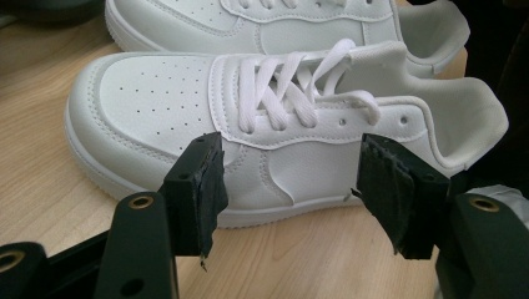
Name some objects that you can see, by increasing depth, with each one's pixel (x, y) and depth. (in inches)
1. white sneaker: [292, 126], 5.6 in
2. white sneaker: [433, 34], 8.8 in

